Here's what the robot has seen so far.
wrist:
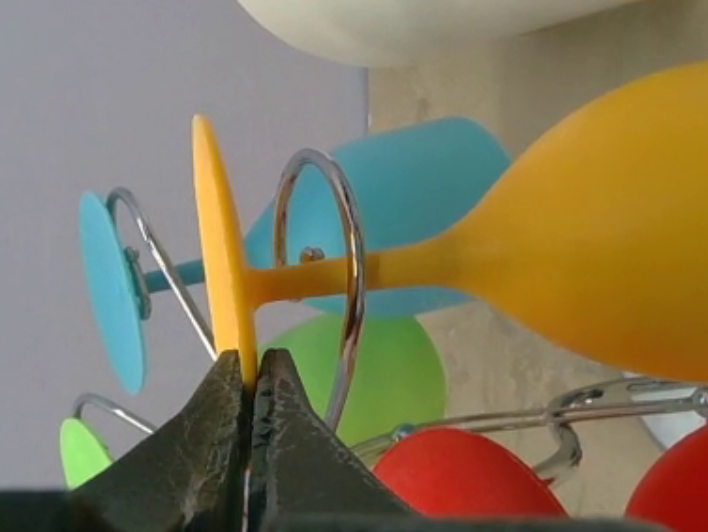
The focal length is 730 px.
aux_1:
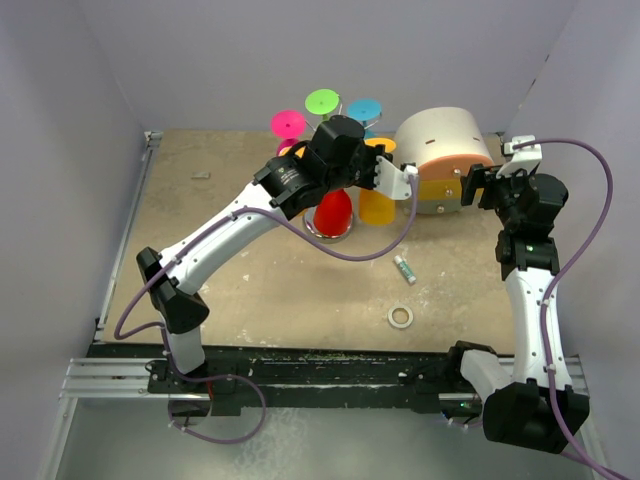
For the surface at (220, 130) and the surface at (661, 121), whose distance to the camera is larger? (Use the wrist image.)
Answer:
The surface at (220, 130).
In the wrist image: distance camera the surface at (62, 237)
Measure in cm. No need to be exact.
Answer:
53 centimeters.
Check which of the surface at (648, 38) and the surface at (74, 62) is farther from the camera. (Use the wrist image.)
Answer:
The surface at (74, 62).
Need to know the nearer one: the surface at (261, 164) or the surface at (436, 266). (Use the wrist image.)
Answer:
The surface at (436, 266).
